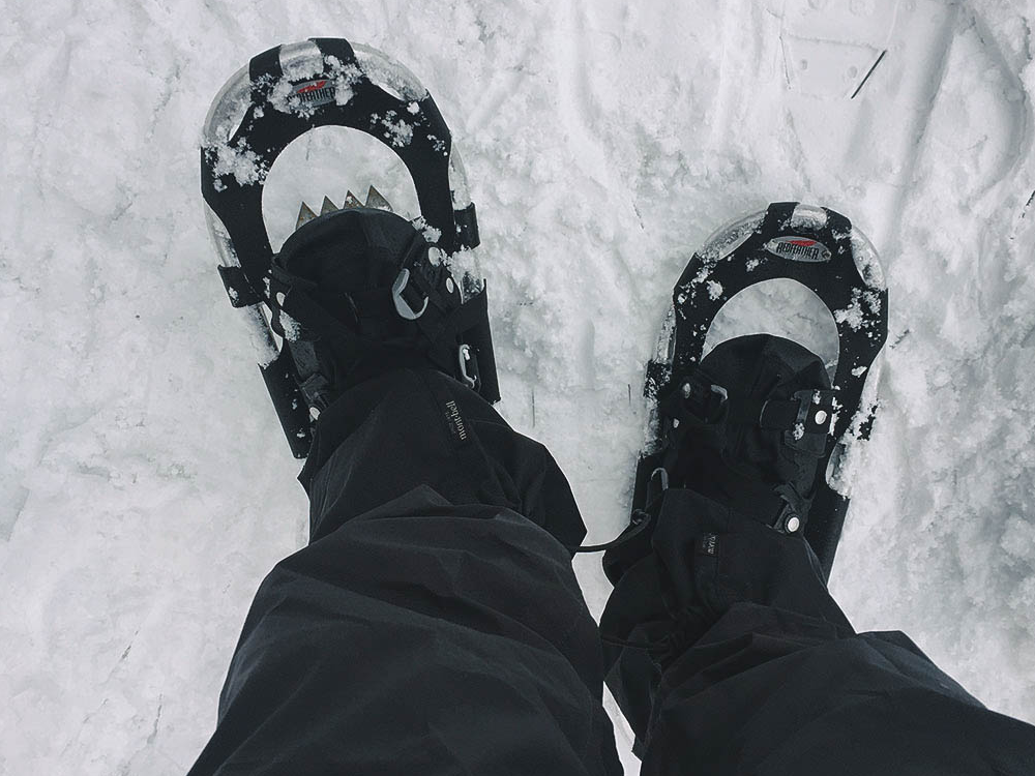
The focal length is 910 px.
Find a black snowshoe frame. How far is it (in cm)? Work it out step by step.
Position in the image: (283, 119)
Edges: (305, 454), (313, 41)
Apparent size = √((313 - 305)² + (454 - 41)²) = 413 px
Real size ≈ 32.7 cm
Depth = focal length × real size / apparent size = 910 × 32.7 / 413 = 72.1 cm
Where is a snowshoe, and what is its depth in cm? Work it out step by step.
Position in the image: (350, 247)
Edges: (290, 46), (380, 362)
Apparent size = √((380 - 290)² + (362 - 46)²) = 329 px
Real size ≈ 26.2 cm
Depth = focal length × real size / apparent size = 910 × 26.2 / 329 = 72.5 cm
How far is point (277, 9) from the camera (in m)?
0.748
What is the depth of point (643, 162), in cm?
76.0
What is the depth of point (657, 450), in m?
0.781
